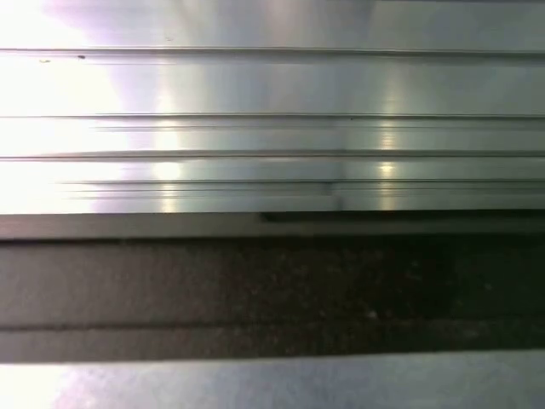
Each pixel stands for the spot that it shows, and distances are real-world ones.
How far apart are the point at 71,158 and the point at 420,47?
8.81 inches

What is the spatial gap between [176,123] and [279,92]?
0.064 metres

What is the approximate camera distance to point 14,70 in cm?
19.5

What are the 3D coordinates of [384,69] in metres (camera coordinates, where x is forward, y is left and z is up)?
(0.199, -0.067, 0.084)

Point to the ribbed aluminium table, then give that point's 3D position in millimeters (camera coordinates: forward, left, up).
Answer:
(272, 128), at (203, -1, 50)

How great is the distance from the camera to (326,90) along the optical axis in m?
0.200

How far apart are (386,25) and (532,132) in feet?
0.370

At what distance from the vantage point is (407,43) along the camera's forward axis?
197mm

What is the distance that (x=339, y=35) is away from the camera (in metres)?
0.197

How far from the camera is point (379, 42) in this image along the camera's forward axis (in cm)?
19.7

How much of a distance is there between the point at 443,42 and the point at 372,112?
0.058 meters

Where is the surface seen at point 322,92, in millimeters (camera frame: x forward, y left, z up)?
(200, -31, 70)

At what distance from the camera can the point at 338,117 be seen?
0.667 ft

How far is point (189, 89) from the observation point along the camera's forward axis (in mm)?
198

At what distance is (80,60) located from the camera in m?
0.195

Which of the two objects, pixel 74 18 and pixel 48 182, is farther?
pixel 48 182
